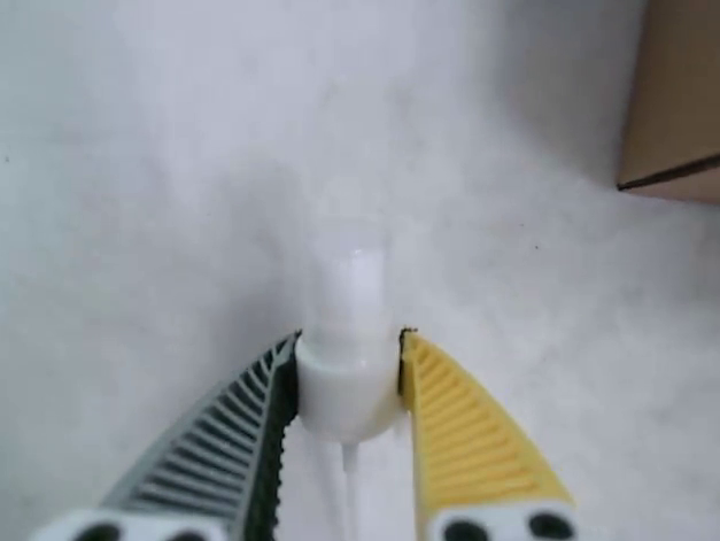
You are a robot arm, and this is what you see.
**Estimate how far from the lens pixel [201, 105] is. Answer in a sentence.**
The depth is 15.6 cm.

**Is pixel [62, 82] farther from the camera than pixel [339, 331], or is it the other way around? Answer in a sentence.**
That would be pixel [62, 82].

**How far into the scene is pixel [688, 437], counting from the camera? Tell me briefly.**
Around 14.2 cm.

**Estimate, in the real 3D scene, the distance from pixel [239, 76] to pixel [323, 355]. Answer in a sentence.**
They're about 9.1 cm apart.

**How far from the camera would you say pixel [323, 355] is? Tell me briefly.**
Looks like 11.4 cm.

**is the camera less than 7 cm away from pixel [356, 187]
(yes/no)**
No.

